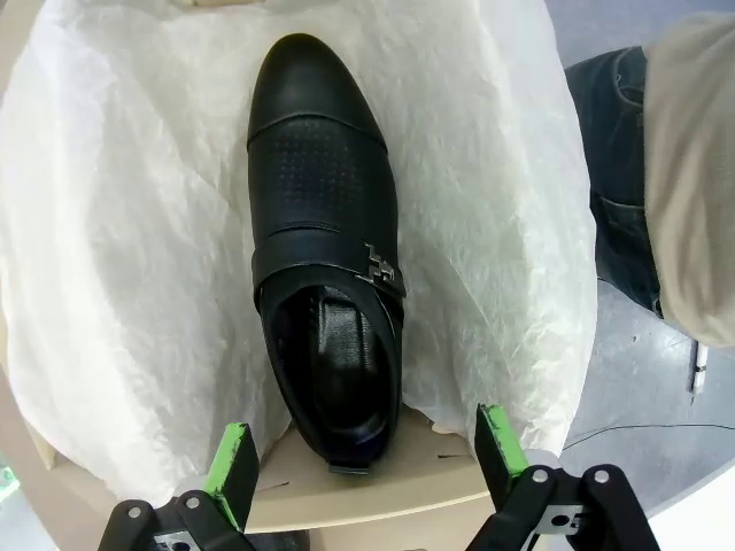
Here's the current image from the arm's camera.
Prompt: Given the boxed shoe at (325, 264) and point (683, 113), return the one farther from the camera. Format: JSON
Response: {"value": "point (683, 113)"}

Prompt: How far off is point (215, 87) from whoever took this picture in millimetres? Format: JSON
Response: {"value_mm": 268}

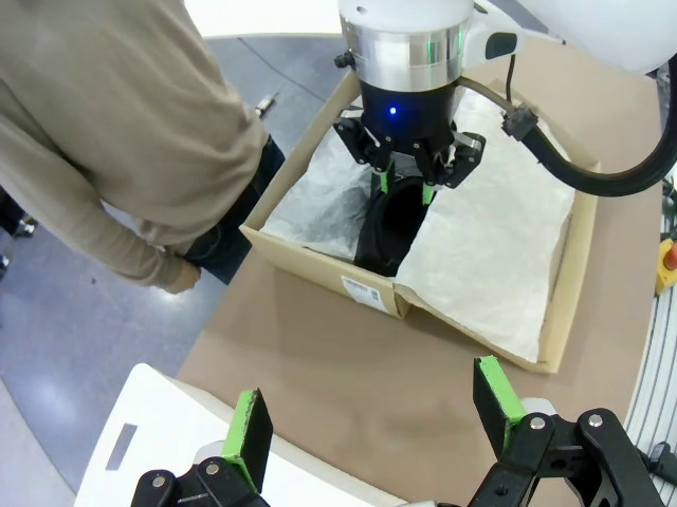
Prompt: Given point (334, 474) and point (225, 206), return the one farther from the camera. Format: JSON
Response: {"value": "point (225, 206)"}

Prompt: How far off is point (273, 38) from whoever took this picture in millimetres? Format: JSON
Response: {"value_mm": 2433}

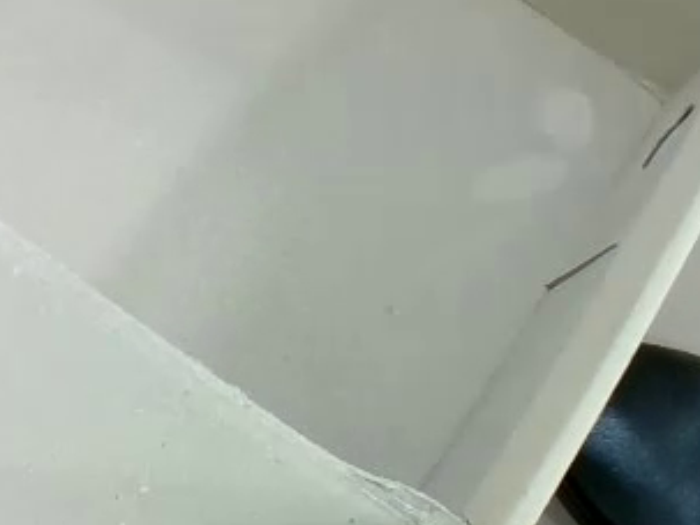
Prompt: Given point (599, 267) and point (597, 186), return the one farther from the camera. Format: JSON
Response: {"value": "point (597, 186)"}

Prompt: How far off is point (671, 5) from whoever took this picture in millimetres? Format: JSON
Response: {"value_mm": 281}

